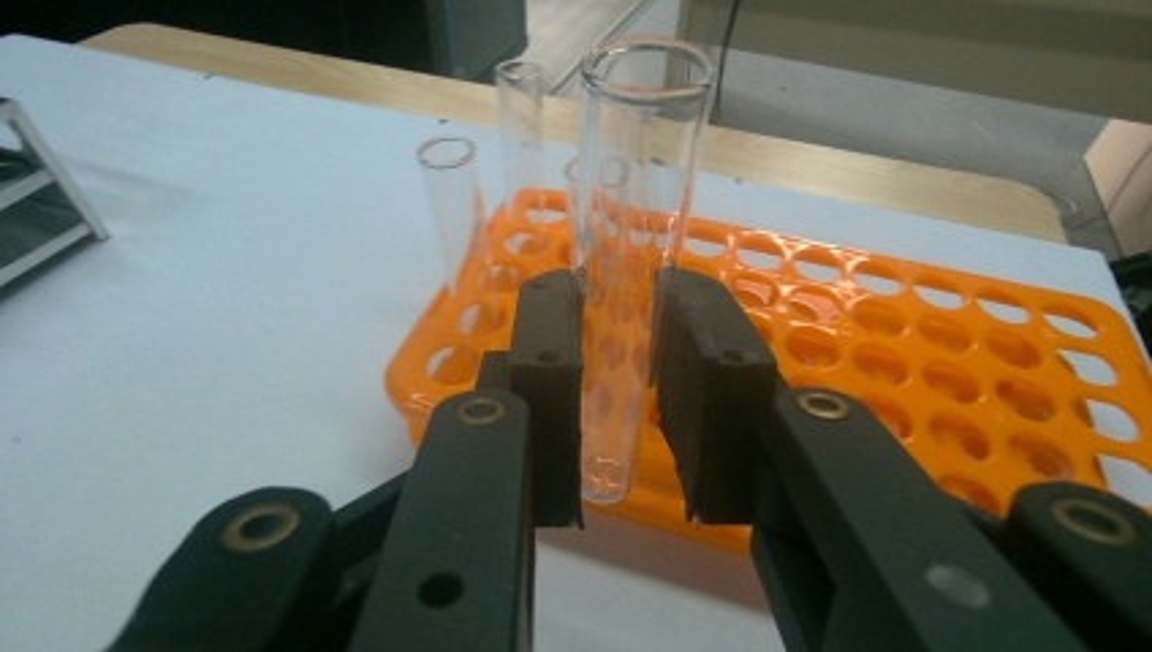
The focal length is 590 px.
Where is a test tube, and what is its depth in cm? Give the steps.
Position in the image: (446, 156)
Edges: (436, 218), (481, 208)
Size in pixels = √((481 − 436)² + (218 − 208)²) = 46 px
Physical size ≈ 1.3 cm
Depth = focal length × physical size / size in pixels = 590 × 1.3 / 46 = 16.7 cm
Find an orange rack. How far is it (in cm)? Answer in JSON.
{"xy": [993, 365], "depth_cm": 19.6}
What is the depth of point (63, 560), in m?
0.194
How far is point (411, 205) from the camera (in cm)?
33.6
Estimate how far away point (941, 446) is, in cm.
17.4
